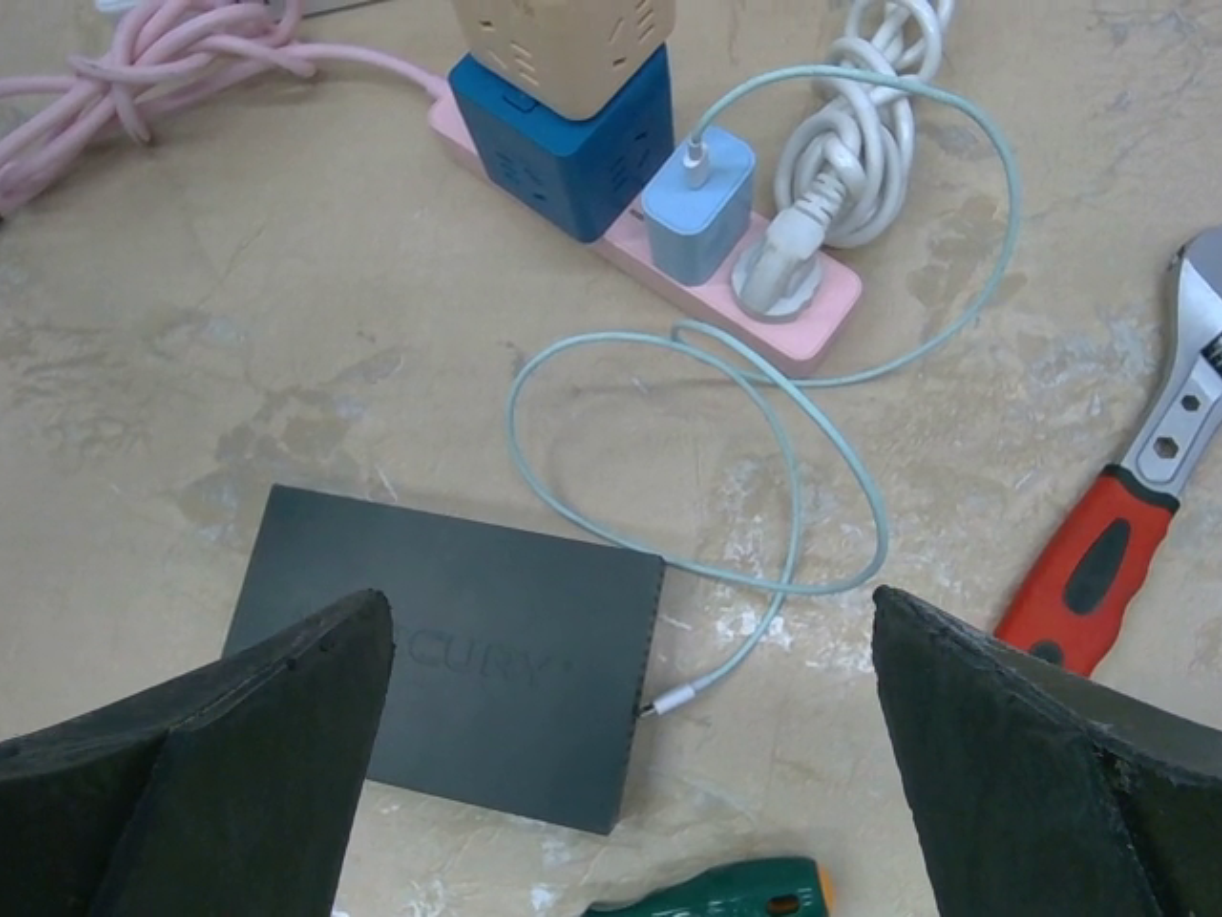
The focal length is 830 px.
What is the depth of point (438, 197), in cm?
38.2
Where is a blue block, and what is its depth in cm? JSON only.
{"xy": [695, 218], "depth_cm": 28.9}
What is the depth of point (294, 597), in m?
0.316
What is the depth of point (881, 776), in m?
0.303
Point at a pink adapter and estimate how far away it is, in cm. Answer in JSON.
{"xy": [791, 342], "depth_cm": 31.9}
